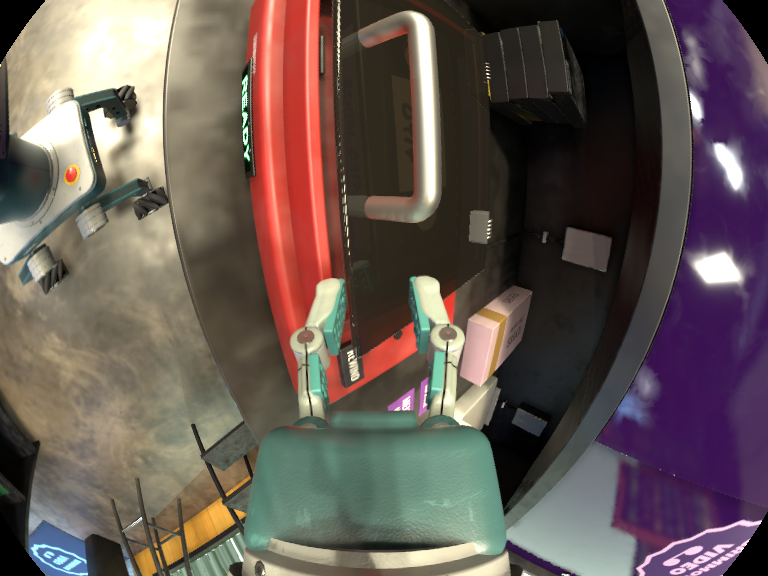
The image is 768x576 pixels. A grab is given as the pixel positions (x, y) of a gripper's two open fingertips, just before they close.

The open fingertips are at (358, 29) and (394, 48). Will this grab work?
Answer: Yes

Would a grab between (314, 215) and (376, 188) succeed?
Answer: No

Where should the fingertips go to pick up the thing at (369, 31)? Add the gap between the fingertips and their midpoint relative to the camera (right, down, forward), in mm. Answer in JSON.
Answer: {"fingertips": [[352, 110], [404, 120]], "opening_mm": 30, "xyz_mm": [-1, -68, 90]}

